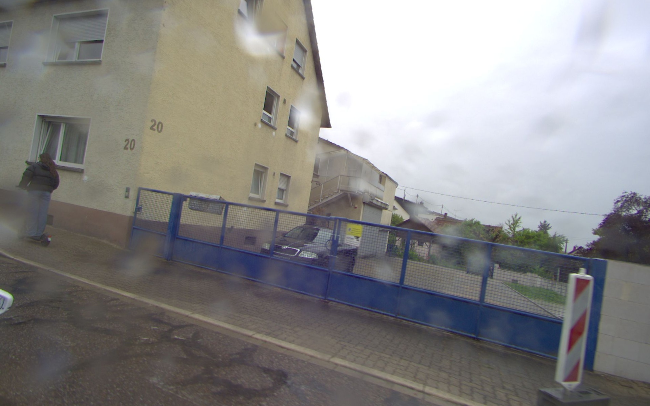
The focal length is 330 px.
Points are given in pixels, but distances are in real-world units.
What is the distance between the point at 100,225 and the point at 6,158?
15.7 feet

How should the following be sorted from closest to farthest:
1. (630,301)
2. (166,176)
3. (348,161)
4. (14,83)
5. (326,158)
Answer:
(630,301) → (166,176) → (14,83) → (326,158) → (348,161)

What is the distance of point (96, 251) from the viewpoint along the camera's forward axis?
24.7 feet

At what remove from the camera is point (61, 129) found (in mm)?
9712

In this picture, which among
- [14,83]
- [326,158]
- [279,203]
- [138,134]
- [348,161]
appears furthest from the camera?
[348,161]

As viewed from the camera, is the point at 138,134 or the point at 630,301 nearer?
the point at 630,301

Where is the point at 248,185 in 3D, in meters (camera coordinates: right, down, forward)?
(-2.88, -0.97, 12.43)

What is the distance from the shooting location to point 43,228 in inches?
277

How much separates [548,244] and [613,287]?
40769 mm

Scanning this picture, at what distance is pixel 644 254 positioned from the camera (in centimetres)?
3232

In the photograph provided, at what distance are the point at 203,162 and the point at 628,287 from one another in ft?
32.7

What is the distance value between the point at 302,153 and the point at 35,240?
35.5 ft

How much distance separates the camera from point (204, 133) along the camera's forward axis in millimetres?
10017

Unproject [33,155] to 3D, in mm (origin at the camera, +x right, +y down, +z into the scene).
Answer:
(-8674, -1620, 9900)

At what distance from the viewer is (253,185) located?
13.2 meters

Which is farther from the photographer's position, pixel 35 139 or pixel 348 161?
pixel 348 161

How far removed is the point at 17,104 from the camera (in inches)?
403

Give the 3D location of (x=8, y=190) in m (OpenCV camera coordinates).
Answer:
(-9.62, -0.63, 10.10)

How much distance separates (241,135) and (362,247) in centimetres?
740

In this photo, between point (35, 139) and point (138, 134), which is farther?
point (35, 139)

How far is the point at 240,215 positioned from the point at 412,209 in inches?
2253

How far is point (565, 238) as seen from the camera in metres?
46.2

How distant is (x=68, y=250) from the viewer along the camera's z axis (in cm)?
710
